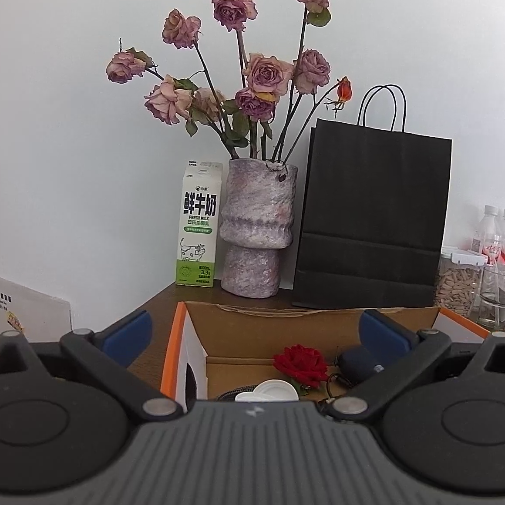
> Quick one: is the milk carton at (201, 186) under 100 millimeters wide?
Yes.
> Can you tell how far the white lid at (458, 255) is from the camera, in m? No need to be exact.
That's 0.50 meters.
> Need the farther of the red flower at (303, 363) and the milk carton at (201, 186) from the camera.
It's the milk carton.
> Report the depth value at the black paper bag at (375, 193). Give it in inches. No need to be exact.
The camera is 21 inches from the black paper bag at (375, 193).
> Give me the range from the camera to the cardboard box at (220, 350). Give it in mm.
Its depth is about 335 millimeters.
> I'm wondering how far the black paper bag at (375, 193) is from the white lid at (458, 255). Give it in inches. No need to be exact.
~8 inches
